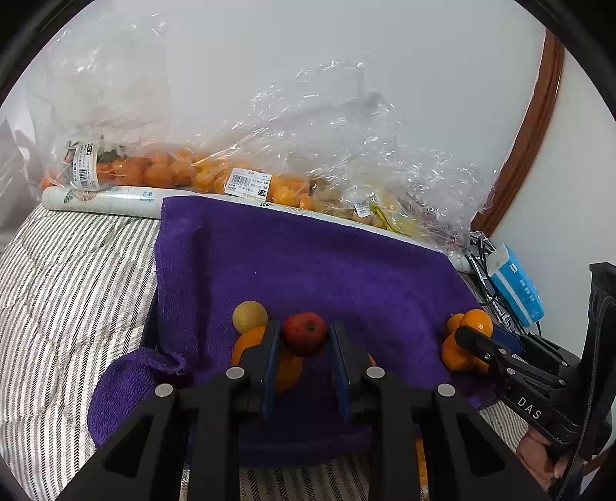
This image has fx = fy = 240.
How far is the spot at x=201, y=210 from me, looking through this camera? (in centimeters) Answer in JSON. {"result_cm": 19.5}
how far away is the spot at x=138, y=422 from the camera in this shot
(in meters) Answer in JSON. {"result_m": 0.047}
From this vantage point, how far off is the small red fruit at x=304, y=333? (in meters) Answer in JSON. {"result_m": 0.112}
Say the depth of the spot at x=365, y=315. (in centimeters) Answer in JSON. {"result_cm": 21.0}
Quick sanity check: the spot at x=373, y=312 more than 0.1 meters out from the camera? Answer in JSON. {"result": true}
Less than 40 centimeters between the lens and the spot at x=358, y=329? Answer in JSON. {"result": true}
